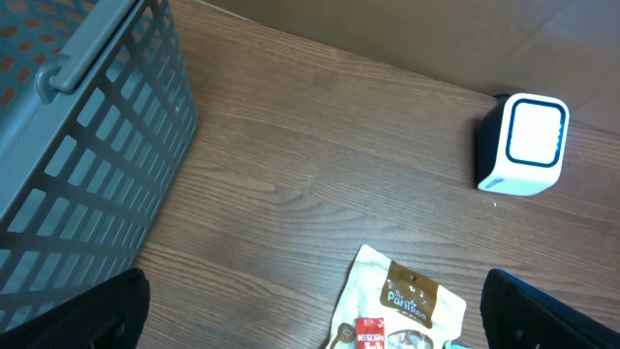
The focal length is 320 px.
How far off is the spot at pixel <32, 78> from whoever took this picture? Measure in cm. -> 41.4
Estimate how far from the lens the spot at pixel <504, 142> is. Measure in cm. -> 40.7
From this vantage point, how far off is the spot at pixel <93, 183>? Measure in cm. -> 23.4
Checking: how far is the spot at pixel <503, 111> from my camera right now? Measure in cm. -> 41.1
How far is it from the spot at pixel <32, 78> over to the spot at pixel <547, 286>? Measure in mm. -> 748
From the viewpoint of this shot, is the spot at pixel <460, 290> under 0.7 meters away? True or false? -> True.
